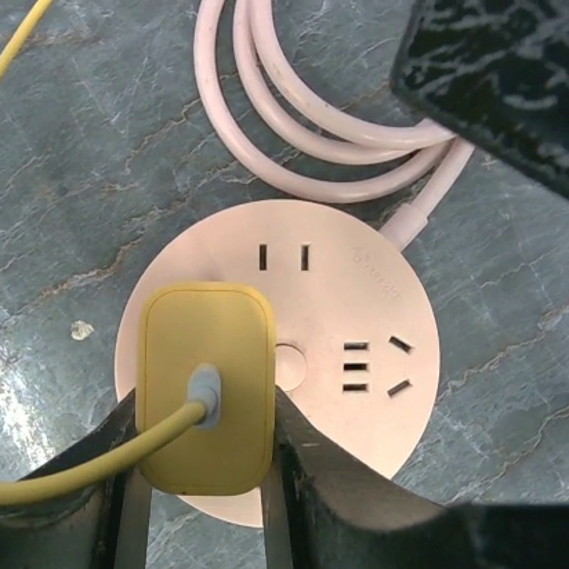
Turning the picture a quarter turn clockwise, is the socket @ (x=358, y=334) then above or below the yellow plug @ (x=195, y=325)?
below
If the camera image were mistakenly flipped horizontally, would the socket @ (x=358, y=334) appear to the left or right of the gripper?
left
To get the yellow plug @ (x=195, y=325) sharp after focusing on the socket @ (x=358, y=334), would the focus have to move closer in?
yes
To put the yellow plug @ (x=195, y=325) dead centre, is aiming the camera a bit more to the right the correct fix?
no
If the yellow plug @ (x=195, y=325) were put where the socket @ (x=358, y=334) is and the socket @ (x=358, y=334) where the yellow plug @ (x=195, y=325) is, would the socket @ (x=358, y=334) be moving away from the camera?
no
